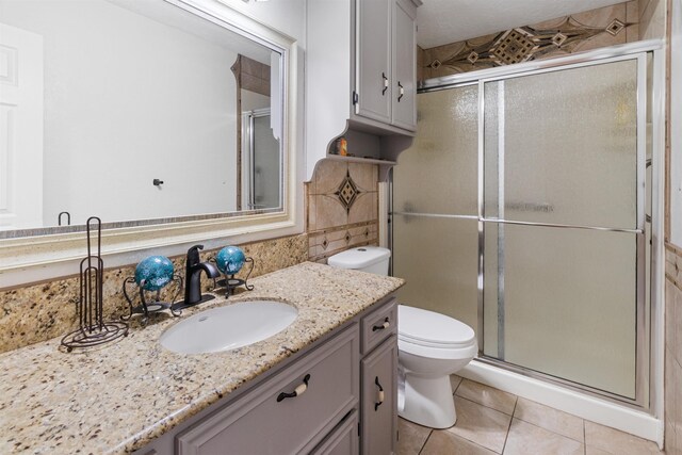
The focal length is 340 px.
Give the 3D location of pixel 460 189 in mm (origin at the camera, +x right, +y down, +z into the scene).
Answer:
(769, -246, 2191)

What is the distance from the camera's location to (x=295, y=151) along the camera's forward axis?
64.2 inches

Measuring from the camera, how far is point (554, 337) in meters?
1.96

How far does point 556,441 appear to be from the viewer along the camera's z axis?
65.5 inches

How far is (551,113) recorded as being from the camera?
1892mm

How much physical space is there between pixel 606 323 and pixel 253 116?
6.77ft

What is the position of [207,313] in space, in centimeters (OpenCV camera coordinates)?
(-43, 27, 109)

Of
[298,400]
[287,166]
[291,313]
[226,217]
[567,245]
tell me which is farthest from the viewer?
[567,245]

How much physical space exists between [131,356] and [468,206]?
1.95 meters

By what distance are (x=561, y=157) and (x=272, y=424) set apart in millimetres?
1944

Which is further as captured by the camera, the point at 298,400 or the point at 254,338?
the point at 254,338

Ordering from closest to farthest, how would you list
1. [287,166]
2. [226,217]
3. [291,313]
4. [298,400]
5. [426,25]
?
1. [298,400]
2. [291,313]
3. [226,217]
4. [287,166]
5. [426,25]

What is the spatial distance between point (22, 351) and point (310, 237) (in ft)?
3.77

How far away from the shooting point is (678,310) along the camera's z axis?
1376mm

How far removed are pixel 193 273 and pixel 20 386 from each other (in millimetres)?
507

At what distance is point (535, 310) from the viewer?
2004mm

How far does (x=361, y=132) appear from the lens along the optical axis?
6.97 ft

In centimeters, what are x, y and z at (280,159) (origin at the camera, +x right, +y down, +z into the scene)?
(-28, -32, 158)

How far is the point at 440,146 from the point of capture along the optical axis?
224cm

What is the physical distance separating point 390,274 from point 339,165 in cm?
95

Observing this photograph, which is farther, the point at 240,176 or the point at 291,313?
the point at 240,176

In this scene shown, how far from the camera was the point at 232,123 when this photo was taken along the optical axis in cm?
137

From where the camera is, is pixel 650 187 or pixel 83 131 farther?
pixel 650 187
